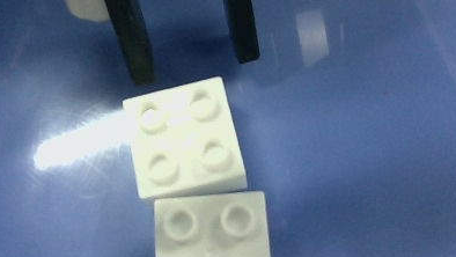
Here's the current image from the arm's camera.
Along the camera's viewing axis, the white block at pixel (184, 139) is 15.6 cm out.
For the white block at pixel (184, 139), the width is 3.0 cm.
